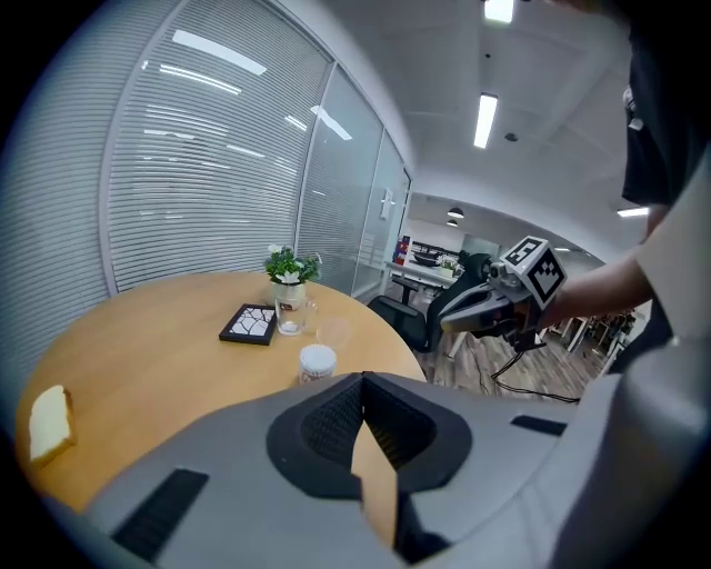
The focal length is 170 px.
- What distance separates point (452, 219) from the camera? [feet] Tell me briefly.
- Somewhere near 12.5 feet.
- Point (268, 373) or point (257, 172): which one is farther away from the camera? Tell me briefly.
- The farther one is point (257, 172).
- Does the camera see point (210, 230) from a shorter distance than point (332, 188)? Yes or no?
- Yes
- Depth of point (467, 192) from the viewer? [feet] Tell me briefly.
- 9.6 feet or so.
